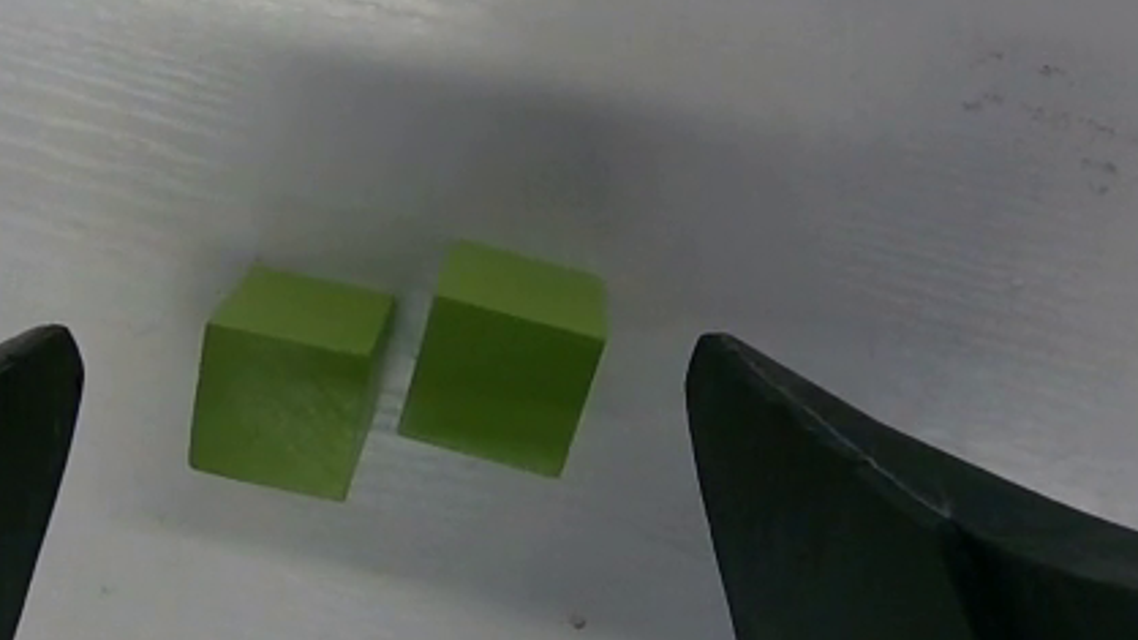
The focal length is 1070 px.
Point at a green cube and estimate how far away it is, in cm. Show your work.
Location: (295, 344)
Edges: (266, 483), (310, 278)
Size in pixels = √((310 - 266)² + (483 - 278)²) = 210 px
True size ≈ 3.3 cm
Depth = focal length × true size / size in pixels = 1070 × 3.3 / 210 = 16.8 cm
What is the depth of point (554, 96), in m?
0.165
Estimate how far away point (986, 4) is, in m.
0.154
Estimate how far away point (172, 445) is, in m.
0.190
